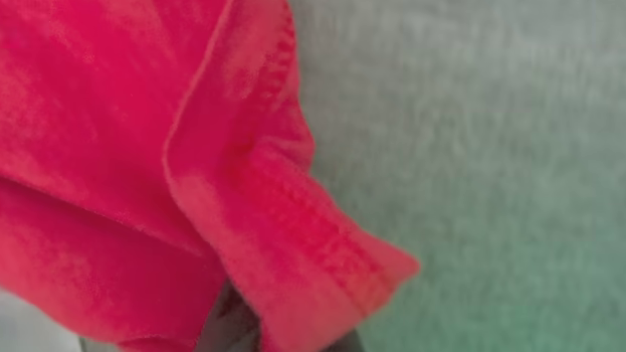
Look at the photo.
the spot at column 334, row 16 z distance from camera (mm): 86
distance from the spot at column 483, row 154 to the spot at column 592, row 137 (mm): 17
camera range to the spot at column 506, row 114 (mm): 84
Euclidean the spot at column 482, row 17–the spot at column 506, row 114 (mm): 16
measured depth of the spot at column 592, row 137 (mm): 83
